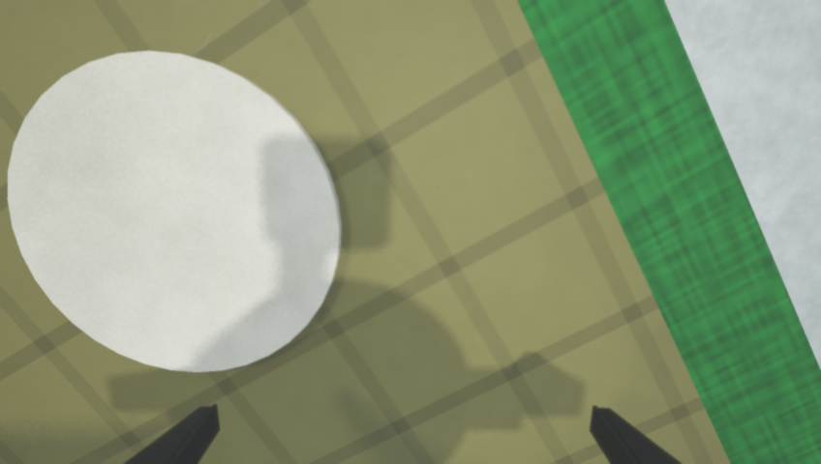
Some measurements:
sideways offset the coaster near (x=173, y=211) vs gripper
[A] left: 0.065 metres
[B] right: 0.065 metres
A

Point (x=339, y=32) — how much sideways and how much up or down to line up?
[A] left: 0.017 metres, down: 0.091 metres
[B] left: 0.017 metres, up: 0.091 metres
B

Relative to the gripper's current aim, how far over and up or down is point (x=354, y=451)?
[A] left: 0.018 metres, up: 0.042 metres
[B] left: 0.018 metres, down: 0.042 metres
B

